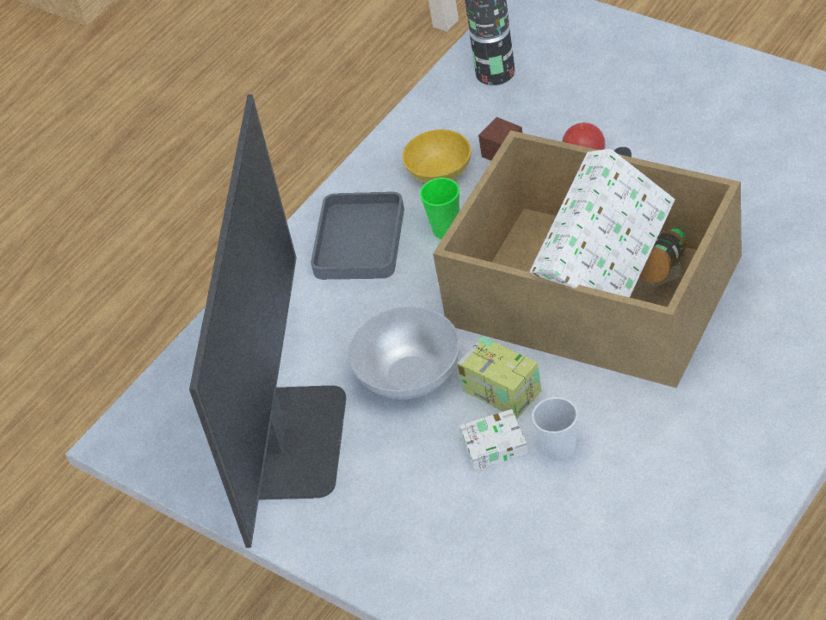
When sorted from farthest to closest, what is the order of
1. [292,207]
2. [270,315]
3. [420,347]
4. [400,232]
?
[292,207] → [400,232] → [420,347] → [270,315]

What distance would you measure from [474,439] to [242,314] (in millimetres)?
434

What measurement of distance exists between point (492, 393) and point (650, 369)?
249mm

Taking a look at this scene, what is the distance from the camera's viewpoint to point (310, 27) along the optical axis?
15.042 feet

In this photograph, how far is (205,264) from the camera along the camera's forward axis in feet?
13.339

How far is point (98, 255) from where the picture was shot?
4135 millimetres

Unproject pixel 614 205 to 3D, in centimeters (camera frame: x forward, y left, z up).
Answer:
(283.3, -31.2, 16.2)

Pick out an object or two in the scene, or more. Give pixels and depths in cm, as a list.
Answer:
- box (499, 376): 282.6 cm
- can (493, 58): 334.3 cm

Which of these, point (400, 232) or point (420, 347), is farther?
point (400, 232)

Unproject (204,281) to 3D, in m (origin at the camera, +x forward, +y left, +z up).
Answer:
(4.032, 0.459, 0.063)

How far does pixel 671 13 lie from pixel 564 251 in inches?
70.79

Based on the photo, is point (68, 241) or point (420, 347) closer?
point (420, 347)

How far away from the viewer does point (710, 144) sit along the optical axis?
3209mm

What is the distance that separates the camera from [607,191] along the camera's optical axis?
2.826 metres

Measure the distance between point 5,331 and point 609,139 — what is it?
149.6cm

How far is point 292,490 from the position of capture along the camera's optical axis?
9.221 ft

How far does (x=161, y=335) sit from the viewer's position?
393.9cm

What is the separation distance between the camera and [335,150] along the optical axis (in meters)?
4.261
